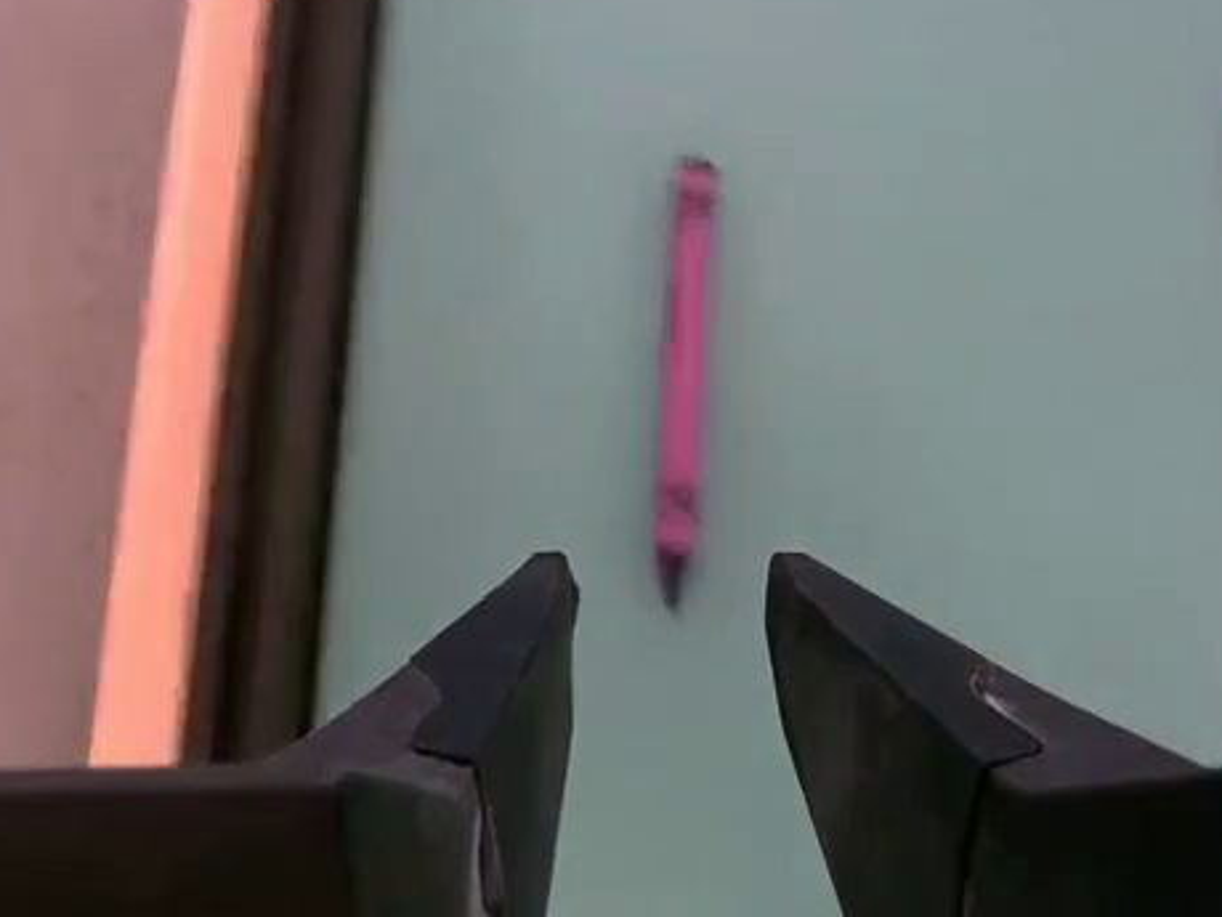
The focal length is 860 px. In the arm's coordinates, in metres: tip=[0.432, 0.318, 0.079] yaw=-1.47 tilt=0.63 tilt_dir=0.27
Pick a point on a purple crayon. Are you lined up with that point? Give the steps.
Purple crayon: pixel (681, 373)
Spot straight below the gripper: (680, 627)
Gap right in the image ≈ 0.001 m
Gap up in the image ≈ 0.050 m
Image right, in the arm's axes = (cos(yaw), sin(yaw)) = (cos(-1.47), sin(-1.47)) = (0.101, -0.995)
Image up, in the arm's axes = (-sin(yaw), cos(yaw)) = (0.995, 0.101)
Move = gap right * image right + gap up * image up = 0.001 * (0.101, -0.995) + 0.050 * (0.995, 0.101) = (0.050, 0.004) m
Goal = tip + move = (0.432, 0.318) + (0.050, 0.004) = (0.482, 0.322) m
Length of the move = sqrt(0.050^2 + 0.004^2) = 0.050 m
Lined up (within 0.02 m)? 0.050 >= 0.02, so no
